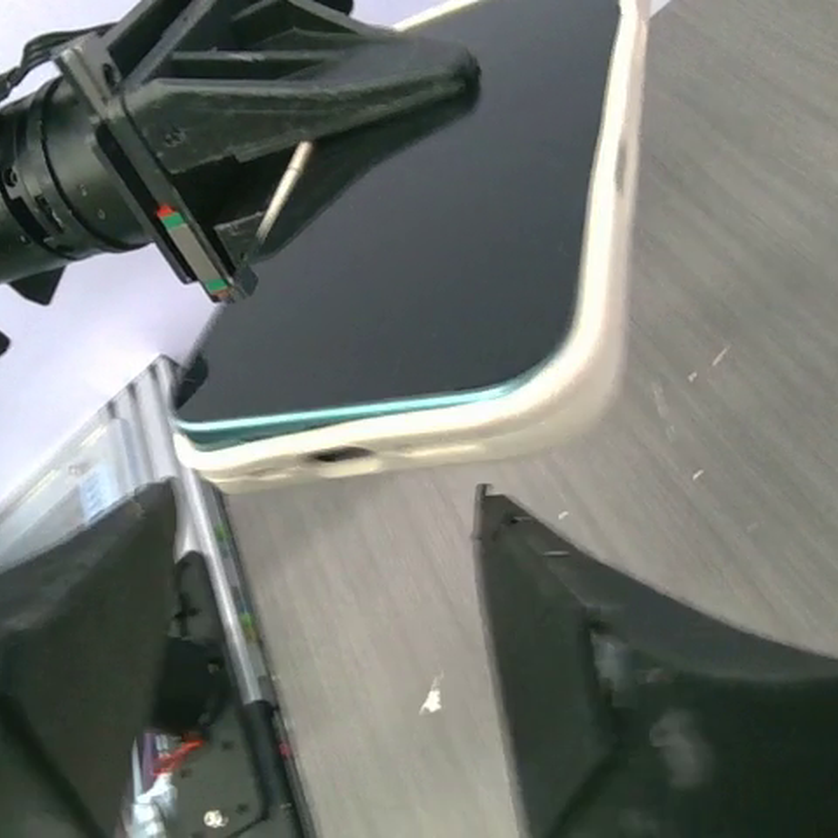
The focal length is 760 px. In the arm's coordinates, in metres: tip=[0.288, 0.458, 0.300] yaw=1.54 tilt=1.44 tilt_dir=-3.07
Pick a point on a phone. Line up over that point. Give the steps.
Phone: at (419, 348)
Where the gripper would land: (324, 506)
Offset right in the image ~ 0.039 m
Offset up in the image ~ 0.005 m
Image right, in the arm's axes = (cos(yaw), sin(yaw)) = (cos(1.54), sin(1.54)) = (0.031, 1.000)
Image up, in the arm's axes = (-sin(yaw), cos(yaw)) = (-1.000, 0.031)
Move = offset right * image right + offset up * image up = 0.039 * (0.031, 1.000) + 0.005 * (-1.000, 0.031) = (-0.004, 0.039) m
Goal = tip + move = (0.288, 0.458) + (-0.004, 0.039) = (0.284, 0.497) m
Distance to move = sqrt((-0.004)**2 + 0.039**2) = 0.039 m
Lined up before moving (within 0.02 m)? 0.039 >= 0.02, so no
